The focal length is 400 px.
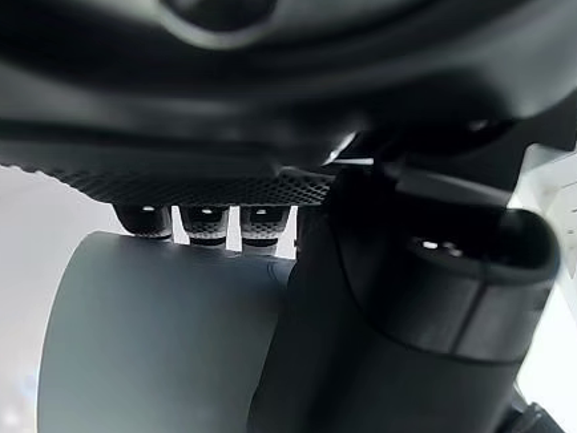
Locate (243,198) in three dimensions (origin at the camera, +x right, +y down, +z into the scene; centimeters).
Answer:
(-1.0, -0.4, 9.1)

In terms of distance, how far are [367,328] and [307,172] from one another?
3.2cm

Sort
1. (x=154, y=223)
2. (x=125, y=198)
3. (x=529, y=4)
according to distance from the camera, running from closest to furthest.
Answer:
(x=529, y=4), (x=125, y=198), (x=154, y=223)

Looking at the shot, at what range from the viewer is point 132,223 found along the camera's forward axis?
4.83 inches

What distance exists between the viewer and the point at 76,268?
105 millimetres

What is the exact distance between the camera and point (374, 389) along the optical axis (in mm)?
60

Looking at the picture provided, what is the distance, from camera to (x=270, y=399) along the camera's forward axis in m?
0.07

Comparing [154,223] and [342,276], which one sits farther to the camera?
[154,223]

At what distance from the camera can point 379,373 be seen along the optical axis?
0.193 ft

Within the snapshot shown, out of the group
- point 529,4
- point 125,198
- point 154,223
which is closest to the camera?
point 529,4

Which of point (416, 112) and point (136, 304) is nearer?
point (416, 112)

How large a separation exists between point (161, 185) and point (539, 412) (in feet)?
0.55

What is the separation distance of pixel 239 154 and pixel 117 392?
69 millimetres

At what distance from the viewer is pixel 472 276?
0.06 m

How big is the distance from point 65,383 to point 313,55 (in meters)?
0.09

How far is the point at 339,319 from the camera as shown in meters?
0.06

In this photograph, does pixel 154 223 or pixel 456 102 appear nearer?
pixel 456 102

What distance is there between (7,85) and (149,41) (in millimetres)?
19

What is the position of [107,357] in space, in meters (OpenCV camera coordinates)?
(-0.045, 0.035, 0.092)

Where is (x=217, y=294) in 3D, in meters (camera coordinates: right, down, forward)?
(-0.019, 0.021, 0.105)

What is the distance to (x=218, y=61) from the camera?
0.05 m

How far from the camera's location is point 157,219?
0.403ft

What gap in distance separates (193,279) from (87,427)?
4.5cm
